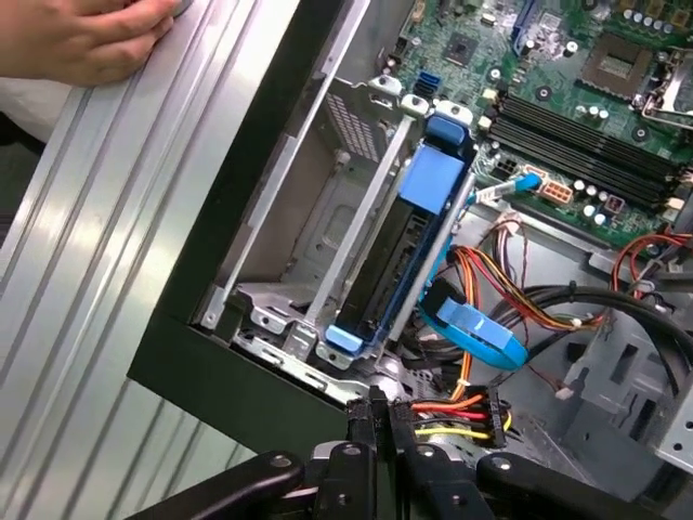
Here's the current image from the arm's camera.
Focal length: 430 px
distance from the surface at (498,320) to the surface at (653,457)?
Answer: 10.5 cm
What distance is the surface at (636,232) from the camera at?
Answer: 30.7 cm
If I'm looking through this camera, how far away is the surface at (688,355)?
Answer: 21.2 cm
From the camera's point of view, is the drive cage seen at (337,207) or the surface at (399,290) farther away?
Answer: the drive cage seen at (337,207)
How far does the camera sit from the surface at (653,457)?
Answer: 21.9 cm
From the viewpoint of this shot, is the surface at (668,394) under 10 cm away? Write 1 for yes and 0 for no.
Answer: 0
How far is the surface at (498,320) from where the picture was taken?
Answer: 27.7 cm
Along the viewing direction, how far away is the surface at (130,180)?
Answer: 38.6 cm
